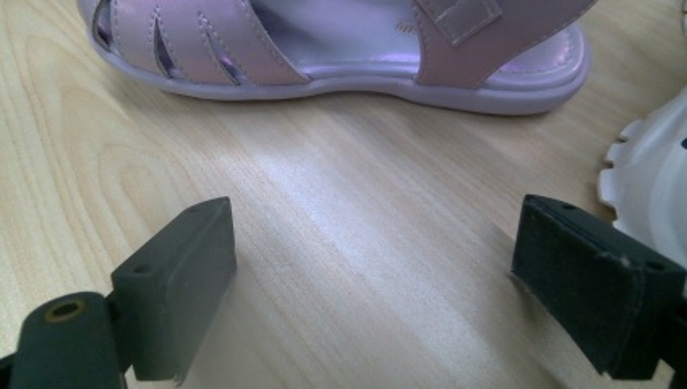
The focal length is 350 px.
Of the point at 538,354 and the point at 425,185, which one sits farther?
the point at 425,185

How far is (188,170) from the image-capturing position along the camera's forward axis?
0.118 meters

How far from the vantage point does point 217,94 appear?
0.123 meters

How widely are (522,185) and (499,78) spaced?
3.6cm

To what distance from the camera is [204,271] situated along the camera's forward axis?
0.074 metres

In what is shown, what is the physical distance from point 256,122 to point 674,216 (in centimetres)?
12.4

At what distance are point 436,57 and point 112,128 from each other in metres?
0.116

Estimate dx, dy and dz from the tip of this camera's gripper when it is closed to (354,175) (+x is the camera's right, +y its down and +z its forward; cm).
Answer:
(-0.5, -1.3, 0.3)

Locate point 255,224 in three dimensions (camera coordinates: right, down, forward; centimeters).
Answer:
(-2.7, 0.9, 10.8)

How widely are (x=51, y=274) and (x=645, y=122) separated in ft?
0.623

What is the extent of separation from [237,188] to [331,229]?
1.34 inches

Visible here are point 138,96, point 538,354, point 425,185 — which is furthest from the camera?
point 138,96

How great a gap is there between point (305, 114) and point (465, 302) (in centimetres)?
8.3

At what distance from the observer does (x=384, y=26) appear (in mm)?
129

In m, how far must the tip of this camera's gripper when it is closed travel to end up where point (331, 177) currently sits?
0.018

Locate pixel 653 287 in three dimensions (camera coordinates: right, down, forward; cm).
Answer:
(4.8, 1.4, 5.4)

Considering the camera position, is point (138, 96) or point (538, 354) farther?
point (138, 96)

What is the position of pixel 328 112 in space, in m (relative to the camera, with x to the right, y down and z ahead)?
(-0.005, -0.030, 0.130)

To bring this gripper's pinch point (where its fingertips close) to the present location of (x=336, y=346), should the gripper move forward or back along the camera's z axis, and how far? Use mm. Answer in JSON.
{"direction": "back", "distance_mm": 22}

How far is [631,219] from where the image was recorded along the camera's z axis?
0.094 m

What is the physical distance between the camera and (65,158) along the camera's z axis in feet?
0.400

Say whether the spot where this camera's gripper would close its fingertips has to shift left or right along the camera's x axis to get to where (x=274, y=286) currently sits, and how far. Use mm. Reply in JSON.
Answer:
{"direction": "left", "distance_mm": 28}

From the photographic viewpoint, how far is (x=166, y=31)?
107mm

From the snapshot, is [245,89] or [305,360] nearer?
[305,360]

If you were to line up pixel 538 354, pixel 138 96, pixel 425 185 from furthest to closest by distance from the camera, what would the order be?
pixel 138 96, pixel 425 185, pixel 538 354

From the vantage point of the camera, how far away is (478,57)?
10.4 centimetres

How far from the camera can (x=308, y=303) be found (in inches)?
3.78
